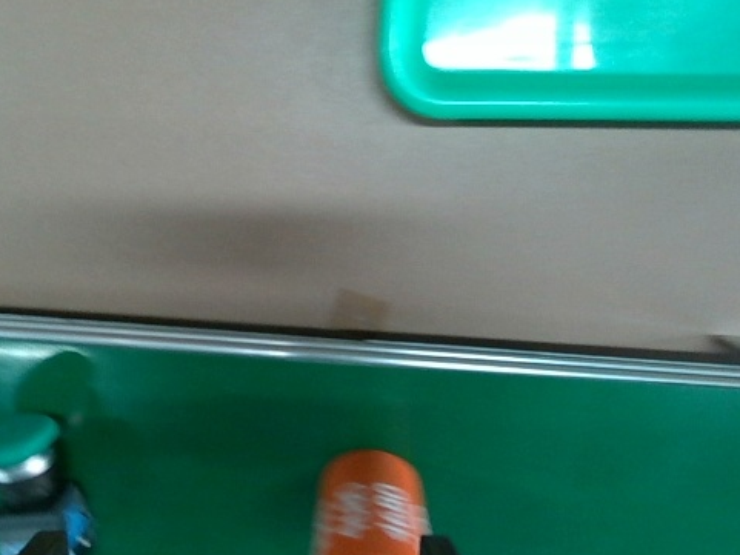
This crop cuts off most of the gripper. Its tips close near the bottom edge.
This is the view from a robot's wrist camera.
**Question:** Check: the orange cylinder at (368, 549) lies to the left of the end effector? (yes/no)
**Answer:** no

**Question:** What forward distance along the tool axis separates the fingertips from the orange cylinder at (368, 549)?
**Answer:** 4 centimeters

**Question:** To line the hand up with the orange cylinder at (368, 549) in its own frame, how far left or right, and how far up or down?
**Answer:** 4 centimeters to the right, then 2 centimeters down

